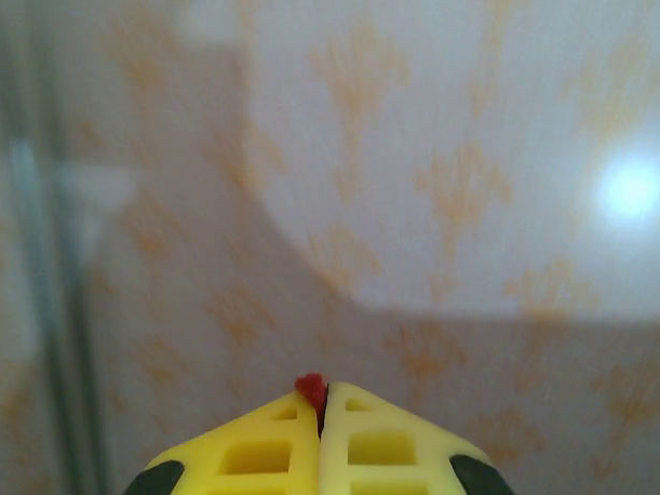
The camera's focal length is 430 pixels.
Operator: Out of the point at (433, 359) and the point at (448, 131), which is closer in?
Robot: The point at (448, 131).
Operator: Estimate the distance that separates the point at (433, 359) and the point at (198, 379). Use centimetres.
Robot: 19.7cm.
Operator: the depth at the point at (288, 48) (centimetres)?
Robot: 25.6cm.
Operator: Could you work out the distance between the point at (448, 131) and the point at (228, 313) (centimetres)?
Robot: 20.7cm.
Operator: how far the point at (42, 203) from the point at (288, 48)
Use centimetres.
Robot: 20.5cm.
